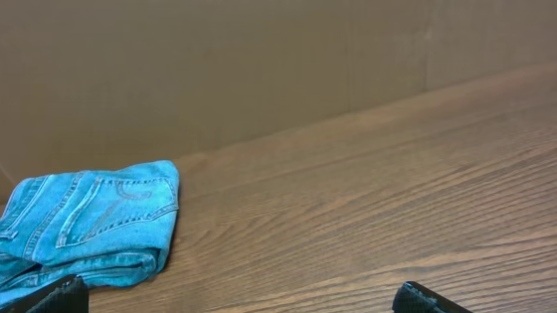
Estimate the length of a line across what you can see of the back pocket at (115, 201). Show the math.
True size ≈ 13.7 cm
Opposite edges: (68, 216), (170, 184)
Size in the image = √((170 - 68)² + (216 - 184)²) = 107 px
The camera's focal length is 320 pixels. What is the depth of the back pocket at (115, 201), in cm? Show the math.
Depth = focal length · true size / size in the image = 320 · 13.7 / 107 = 41.0 cm
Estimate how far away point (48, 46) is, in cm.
50.3
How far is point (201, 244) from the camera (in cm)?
38.8
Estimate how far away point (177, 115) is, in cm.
58.4
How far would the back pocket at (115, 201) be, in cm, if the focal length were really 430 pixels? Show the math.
Depth = focal length · true size / size in the image = 430 · 13.7 / 107 = 55.1 cm
